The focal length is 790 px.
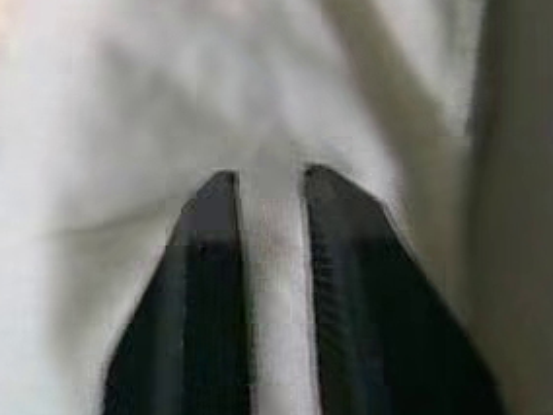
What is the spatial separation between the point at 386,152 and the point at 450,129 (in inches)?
0.65

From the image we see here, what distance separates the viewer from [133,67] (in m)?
0.164

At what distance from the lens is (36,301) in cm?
15.5

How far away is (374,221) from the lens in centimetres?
9.3

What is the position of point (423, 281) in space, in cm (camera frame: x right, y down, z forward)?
(1.5, 0.7, 8.4)

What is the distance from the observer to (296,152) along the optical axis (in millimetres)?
152

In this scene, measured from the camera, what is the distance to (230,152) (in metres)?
0.154

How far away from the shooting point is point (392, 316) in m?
0.080

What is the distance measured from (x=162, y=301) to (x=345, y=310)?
1.8 cm

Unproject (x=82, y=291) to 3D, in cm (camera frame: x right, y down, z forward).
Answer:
(-3.7, 1.6, 15.1)

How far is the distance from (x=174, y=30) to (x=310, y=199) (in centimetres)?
8.1

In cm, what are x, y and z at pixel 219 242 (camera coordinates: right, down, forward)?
(-0.7, 0.4, 8.9)

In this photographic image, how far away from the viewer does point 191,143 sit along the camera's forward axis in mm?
157

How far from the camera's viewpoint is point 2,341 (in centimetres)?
15.9

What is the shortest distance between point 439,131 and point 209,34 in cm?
5.2

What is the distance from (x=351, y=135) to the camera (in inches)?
6.10
